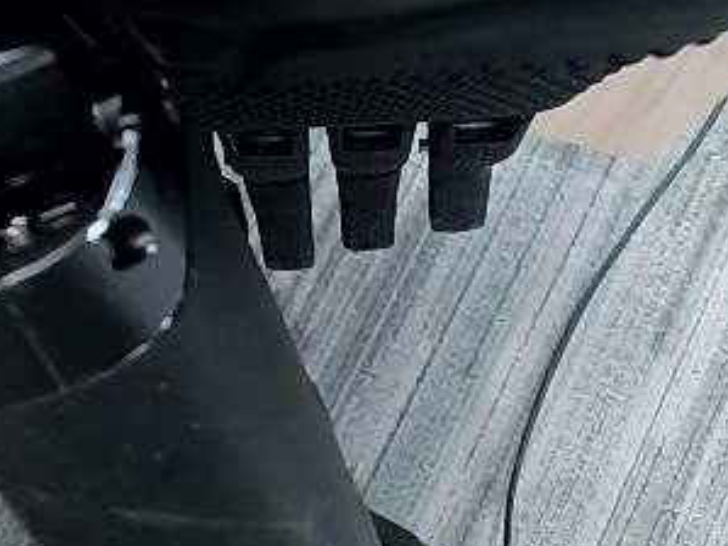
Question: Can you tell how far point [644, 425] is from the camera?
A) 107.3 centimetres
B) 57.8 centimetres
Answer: B) 57.8 centimetres

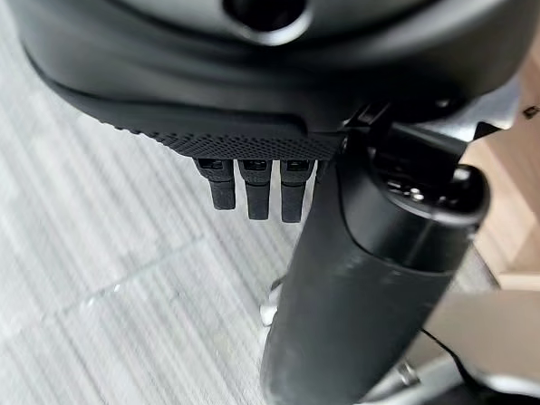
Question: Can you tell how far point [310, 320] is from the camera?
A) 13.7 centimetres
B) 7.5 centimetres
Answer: B) 7.5 centimetres

